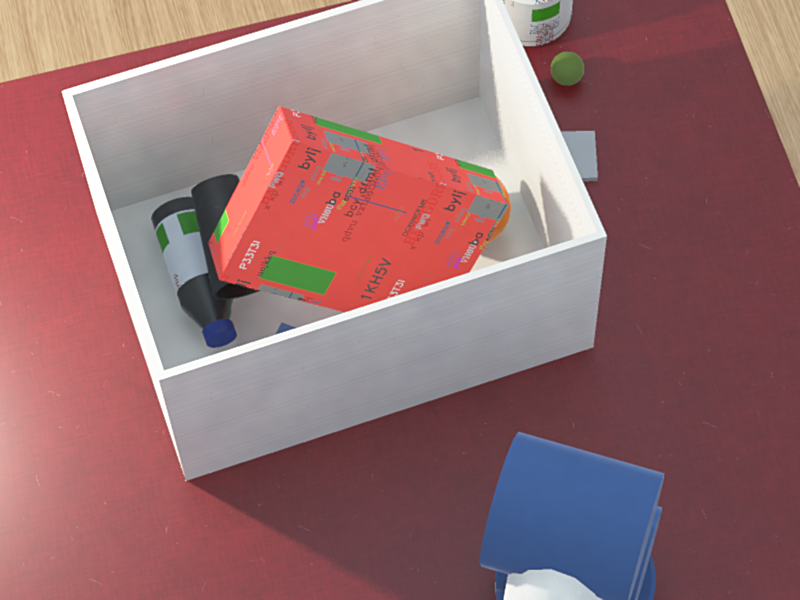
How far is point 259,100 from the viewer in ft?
7.135

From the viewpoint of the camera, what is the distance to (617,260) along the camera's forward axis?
222.4 centimetres

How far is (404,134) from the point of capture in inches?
90.08

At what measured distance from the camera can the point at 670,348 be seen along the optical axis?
7.154ft

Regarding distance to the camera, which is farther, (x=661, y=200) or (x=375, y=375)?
(x=661, y=200)

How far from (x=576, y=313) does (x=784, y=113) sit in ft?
3.242

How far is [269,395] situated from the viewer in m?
2.034

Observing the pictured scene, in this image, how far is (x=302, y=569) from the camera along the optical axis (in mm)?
2090

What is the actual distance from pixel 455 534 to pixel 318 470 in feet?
0.460

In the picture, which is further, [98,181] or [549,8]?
[549,8]

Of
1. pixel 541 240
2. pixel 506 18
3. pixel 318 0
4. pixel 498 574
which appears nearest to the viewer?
pixel 498 574

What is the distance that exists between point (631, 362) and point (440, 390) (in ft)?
0.599

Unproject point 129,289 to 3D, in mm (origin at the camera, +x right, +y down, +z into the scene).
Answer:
(-230, -9, 1973)

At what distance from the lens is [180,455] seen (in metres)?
2.079

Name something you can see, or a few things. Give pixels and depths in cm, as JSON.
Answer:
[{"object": "ball", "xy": [567, 68], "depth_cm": 228.6}, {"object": "box", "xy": [351, 216], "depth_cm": 205.6}]

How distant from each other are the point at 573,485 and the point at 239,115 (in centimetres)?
61.0

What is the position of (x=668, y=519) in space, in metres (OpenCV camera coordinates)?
(0.243, 0.199, 2.104)

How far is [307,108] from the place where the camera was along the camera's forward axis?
2.216 metres
